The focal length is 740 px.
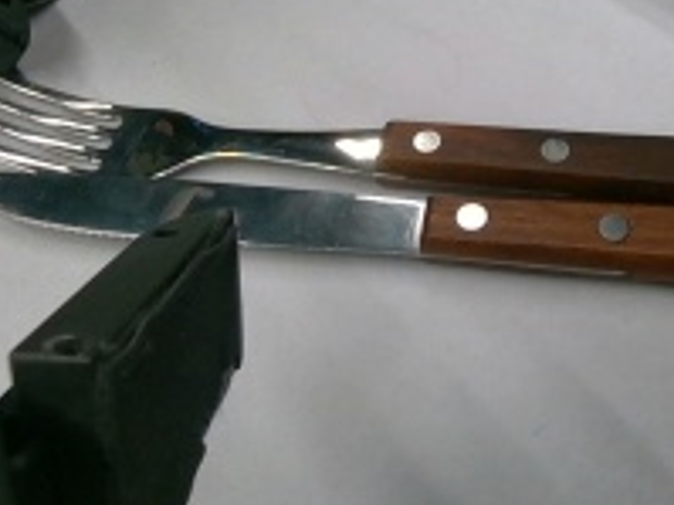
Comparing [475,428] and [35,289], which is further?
[35,289]

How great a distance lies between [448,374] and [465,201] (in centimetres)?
3.3

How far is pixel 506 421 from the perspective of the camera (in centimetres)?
12.7

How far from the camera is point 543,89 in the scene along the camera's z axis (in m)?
0.17

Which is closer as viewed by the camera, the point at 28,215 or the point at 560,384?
the point at 560,384

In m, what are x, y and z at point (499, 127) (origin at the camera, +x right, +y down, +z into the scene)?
(0.034, -0.026, 0.150)

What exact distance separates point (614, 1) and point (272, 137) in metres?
0.09

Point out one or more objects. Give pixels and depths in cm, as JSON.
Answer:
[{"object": "knife", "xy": [665, 242], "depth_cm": 13.0}]

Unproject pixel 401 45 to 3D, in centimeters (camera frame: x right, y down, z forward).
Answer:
(1.6, -5.2, 18.0)

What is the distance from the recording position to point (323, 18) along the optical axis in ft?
0.63

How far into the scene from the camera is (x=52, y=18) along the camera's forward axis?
20.8cm

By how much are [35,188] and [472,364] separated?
101mm

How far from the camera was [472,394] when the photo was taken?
131 millimetres

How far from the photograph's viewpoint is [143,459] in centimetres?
6.7

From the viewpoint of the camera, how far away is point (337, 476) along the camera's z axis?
12.8 centimetres

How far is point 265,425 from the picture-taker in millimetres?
135

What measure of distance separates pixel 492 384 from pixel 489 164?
0.144 ft

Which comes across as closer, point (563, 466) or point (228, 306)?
point (228, 306)
